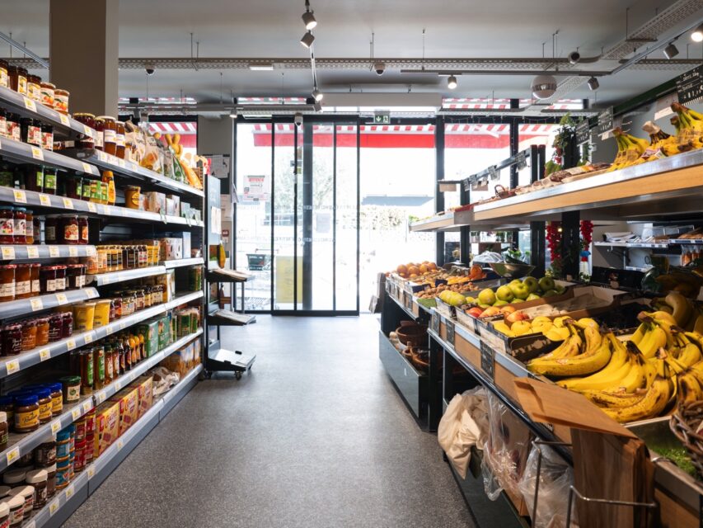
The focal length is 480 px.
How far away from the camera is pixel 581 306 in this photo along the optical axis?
2368 mm

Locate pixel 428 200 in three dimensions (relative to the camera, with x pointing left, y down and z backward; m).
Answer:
(-1.60, -1.33, -10.12)

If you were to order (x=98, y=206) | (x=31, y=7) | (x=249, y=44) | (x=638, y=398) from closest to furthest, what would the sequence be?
1. (x=638, y=398)
2. (x=98, y=206)
3. (x=31, y=7)
4. (x=249, y=44)

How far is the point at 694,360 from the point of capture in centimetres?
139

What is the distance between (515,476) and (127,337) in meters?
2.66

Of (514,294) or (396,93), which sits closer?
(514,294)

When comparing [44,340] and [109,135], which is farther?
[109,135]

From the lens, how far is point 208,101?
29.5ft

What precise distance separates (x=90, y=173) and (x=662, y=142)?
2759mm

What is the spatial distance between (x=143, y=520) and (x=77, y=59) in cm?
336

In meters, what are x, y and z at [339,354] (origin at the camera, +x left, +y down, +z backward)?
(0.14, 1.12, -6.01)

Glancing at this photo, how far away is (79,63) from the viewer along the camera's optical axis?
3730 mm

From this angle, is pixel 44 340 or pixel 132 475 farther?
pixel 132 475

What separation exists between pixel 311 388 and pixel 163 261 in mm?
1782

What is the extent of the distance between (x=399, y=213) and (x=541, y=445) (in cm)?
876

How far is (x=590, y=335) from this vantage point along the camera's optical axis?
1676mm

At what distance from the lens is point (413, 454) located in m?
3.11

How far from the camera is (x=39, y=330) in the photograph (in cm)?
232

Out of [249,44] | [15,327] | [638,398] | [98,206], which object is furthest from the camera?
[249,44]

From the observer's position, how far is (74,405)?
2.54 metres

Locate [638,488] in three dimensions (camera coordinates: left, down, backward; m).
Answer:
(-0.58, 0.46, -1.00)

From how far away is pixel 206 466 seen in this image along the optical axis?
9.60ft

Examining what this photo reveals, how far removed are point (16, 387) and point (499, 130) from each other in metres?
9.28
